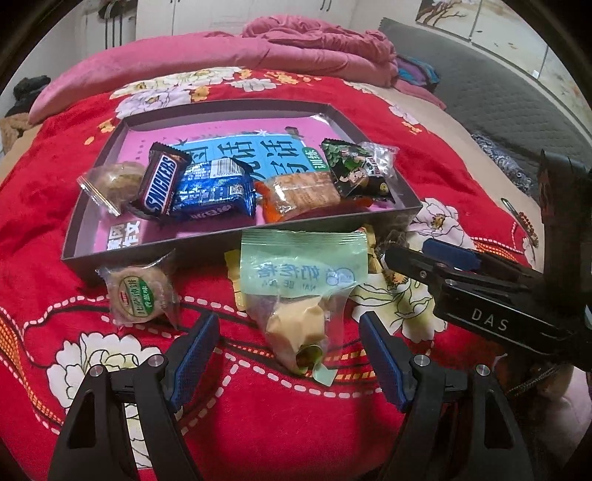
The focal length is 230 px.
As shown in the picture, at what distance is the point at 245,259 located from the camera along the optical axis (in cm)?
13.4

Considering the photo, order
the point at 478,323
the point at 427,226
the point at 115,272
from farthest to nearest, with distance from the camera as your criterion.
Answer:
the point at 427,226 → the point at 115,272 → the point at 478,323

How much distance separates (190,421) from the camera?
0.298 ft

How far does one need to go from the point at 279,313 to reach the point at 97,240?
6.28 inches

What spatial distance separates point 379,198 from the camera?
174 millimetres

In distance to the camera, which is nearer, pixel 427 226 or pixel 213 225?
pixel 213 225

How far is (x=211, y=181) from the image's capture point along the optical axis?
16.1 centimetres

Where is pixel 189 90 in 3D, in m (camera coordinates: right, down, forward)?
(-0.171, -0.273, 0.280)

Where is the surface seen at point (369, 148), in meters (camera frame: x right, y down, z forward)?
(0.078, -0.106, 0.204)

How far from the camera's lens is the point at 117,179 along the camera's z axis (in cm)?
13.4

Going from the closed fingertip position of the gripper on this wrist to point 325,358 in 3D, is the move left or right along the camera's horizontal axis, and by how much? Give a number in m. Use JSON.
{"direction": "right", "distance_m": 0.020}

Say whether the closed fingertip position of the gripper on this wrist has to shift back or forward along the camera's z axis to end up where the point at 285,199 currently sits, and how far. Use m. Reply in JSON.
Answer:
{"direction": "forward", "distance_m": 0.033}

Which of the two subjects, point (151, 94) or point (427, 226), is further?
point (151, 94)

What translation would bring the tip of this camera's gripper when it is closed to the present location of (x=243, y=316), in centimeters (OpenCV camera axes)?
(-3.0, 0.5, 0.7)

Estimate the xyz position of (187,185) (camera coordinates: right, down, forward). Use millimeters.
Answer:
(-80, -52, 156)

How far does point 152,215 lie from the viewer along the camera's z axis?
0.427ft

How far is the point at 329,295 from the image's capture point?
130mm

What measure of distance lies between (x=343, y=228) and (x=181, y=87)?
384mm

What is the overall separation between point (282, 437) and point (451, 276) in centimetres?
12.7

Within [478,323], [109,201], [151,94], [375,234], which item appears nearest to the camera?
[478,323]

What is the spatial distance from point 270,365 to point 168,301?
0.229ft

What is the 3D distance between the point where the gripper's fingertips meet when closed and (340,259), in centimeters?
4.5

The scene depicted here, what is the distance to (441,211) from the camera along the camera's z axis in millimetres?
218

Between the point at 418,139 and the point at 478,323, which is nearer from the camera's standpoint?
the point at 478,323

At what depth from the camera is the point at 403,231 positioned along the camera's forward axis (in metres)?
0.207

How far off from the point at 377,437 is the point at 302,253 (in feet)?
0.420

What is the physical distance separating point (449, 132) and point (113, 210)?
0.919 metres
